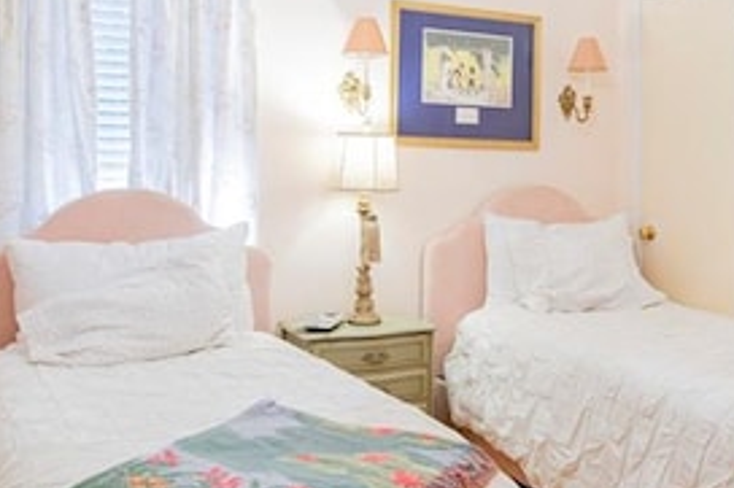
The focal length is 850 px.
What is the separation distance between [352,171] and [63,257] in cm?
120

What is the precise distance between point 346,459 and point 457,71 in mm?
2516

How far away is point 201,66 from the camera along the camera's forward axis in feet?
11.2

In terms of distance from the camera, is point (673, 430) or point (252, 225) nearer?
point (673, 430)

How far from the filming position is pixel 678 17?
12.9ft

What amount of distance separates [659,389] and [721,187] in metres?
1.48

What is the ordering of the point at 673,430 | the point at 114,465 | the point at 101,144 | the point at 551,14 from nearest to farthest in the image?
1. the point at 114,465
2. the point at 673,430
3. the point at 101,144
4. the point at 551,14

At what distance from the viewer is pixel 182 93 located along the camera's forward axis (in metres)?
3.42

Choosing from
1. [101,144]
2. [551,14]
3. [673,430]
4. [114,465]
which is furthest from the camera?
[551,14]

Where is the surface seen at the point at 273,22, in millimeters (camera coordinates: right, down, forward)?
(-392, -955, 3617)

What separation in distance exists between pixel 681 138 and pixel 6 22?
2.96 meters

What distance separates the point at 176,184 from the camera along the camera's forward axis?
11.3 ft

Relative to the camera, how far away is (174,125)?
3425 millimetres

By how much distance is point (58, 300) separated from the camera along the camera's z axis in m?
2.91

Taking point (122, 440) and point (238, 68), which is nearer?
point (122, 440)

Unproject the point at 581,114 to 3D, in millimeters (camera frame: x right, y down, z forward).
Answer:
(1109, -670, 4265)

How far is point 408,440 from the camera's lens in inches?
77.2

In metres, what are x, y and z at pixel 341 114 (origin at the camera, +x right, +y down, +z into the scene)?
(-0.11, -0.58, 3.76)

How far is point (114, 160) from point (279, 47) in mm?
829

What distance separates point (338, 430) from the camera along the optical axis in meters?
2.05

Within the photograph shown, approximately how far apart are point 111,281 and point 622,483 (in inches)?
72.3

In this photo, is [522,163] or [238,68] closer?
[238,68]

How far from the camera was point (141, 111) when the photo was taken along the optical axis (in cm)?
338
